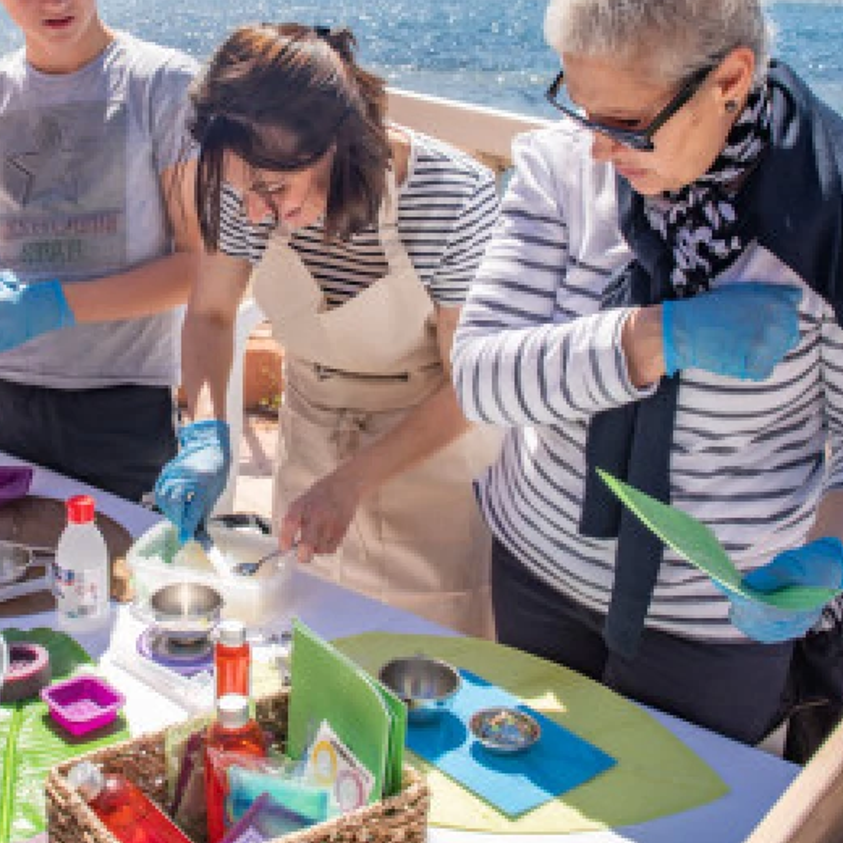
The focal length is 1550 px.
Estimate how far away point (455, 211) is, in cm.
199.9
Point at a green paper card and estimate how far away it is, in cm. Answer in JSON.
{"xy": [709, 550], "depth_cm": 132.5}
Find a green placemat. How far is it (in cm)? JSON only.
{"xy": [571, 707], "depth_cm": 151.9}
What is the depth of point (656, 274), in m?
1.589
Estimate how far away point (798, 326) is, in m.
1.500
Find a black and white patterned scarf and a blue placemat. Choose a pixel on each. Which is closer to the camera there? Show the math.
Black and white patterned scarf: at (712, 203), depth ≈ 156.4 cm
Blue placemat: at (504, 769), depth ≈ 139.9 cm
Compare the depths: 139.9 < 156.4
Answer: blue placemat
